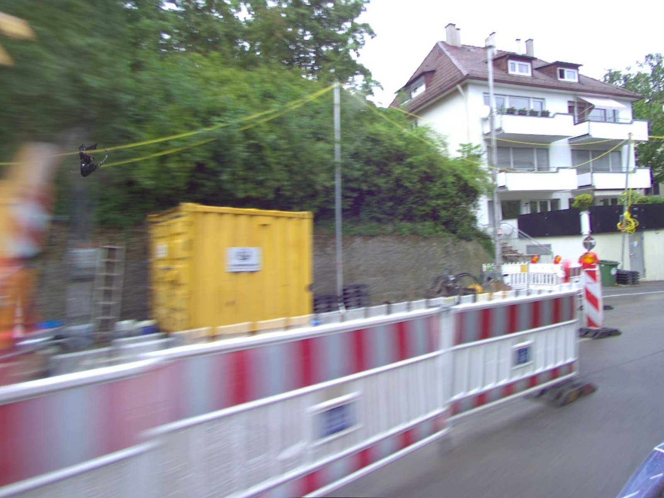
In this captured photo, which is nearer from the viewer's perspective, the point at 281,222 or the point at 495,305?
the point at 281,222

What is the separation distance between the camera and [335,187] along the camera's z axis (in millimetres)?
11469

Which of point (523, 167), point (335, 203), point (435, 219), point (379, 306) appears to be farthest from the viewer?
point (523, 167)

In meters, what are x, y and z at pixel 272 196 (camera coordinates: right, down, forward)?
(-1.73, -1.48, 12.02)

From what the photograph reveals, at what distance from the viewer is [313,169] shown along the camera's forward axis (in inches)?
429

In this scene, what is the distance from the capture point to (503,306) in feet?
36.6

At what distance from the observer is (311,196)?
11.2 metres

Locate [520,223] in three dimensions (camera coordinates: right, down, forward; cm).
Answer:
(986, -128, 2137)

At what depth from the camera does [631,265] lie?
1791cm

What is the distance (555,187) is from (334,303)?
1744 centimetres

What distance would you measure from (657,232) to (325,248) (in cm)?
1672

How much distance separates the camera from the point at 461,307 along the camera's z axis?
1094 cm

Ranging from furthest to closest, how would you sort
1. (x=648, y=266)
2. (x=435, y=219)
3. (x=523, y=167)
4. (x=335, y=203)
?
1. (x=523, y=167)
2. (x=648, y=266)
3. (x=435, y=219)
4. (x=335, y=203)

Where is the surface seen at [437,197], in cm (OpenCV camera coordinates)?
(357, -168, 1386)

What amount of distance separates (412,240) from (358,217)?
6.51ft

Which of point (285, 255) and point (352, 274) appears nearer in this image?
point (285, 255)

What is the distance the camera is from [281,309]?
25.2 feet

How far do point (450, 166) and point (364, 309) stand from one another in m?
6.18

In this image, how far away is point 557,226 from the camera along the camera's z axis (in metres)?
18.4

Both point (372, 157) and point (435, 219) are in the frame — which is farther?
point (435, 219)

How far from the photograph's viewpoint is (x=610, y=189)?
22.9 m

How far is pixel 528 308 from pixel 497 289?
1.94m

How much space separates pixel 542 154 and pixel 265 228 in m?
20.7
